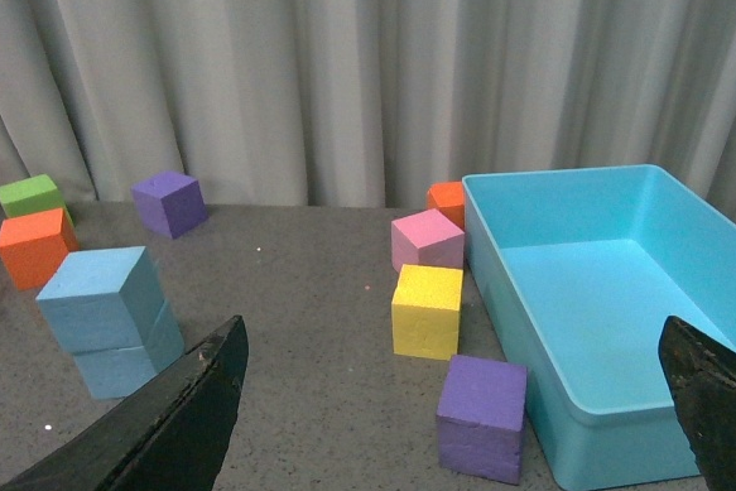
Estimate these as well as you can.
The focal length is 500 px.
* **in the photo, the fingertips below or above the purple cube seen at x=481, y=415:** Above.
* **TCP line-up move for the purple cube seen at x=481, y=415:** 4.5 centimeters to the right / 21.7 centimeters down.
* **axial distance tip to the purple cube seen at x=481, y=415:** 15.1 centimeters.
